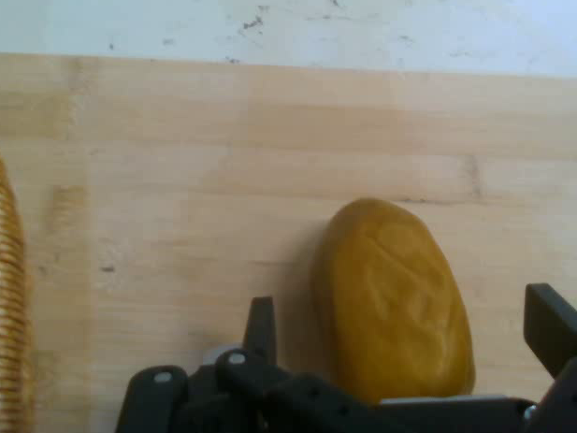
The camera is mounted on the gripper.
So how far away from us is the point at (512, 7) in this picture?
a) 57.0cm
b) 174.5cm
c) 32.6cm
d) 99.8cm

c) 32.6cm

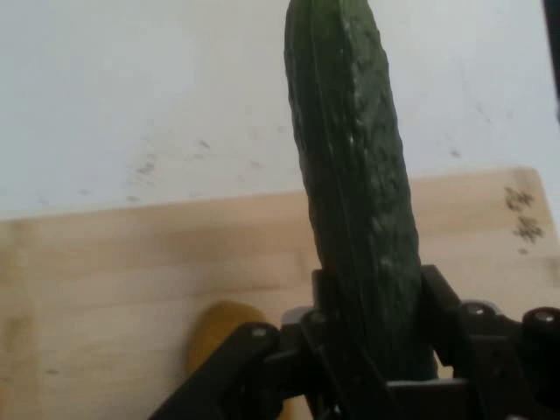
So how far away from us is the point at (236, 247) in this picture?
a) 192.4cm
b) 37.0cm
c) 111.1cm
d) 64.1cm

b) 37.0cm

